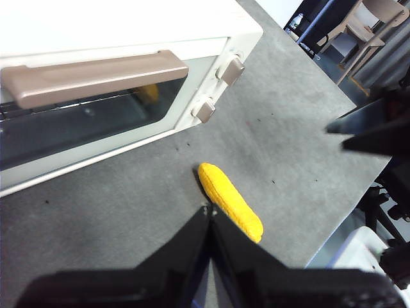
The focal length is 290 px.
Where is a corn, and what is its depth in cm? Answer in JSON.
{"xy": [230, 201], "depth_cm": 39.7}
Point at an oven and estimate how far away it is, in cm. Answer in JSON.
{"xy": [131, 41], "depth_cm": 22.1}
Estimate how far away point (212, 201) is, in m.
0.412
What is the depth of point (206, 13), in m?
0.302
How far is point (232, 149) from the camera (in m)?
0.516
